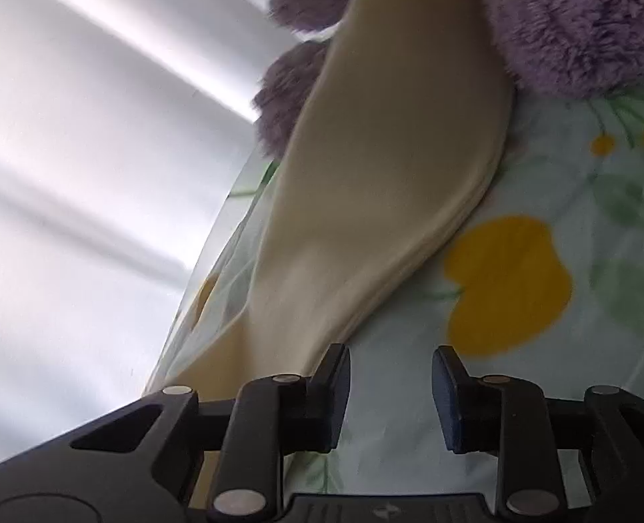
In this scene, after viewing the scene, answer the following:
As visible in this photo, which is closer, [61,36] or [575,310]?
[575,310]

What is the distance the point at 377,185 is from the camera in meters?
0.253

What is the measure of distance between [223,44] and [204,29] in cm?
2.6

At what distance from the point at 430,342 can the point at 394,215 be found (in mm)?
72

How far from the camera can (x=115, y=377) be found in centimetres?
53.4

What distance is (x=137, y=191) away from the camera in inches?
18.46

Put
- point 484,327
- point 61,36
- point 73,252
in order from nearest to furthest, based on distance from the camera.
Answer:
point 484,327 < point 61,36 < point 73,252

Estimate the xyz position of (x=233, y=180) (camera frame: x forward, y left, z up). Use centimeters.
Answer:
(50.4, 9.3, 8.3)

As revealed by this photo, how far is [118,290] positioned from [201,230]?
11.2 cm

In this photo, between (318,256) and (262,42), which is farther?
(262,42)

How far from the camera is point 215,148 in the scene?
0.482m

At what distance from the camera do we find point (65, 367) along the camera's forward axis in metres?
0.499

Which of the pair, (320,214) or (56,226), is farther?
(56,226)

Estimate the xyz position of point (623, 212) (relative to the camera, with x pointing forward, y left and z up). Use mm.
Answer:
(170, -119, 19)

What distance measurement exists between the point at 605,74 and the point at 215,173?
391 millimetres

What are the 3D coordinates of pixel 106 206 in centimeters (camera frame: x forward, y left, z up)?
(46.2, 21.6, 5.2)

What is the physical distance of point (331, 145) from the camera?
25.0cm

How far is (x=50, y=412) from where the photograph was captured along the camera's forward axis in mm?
503

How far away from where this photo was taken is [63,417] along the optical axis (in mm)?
513

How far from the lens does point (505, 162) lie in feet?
0.765

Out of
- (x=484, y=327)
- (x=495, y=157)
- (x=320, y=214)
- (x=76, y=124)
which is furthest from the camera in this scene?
(x=76, y=124)

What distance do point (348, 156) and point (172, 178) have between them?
281mm

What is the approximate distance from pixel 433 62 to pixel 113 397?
1.660 ft
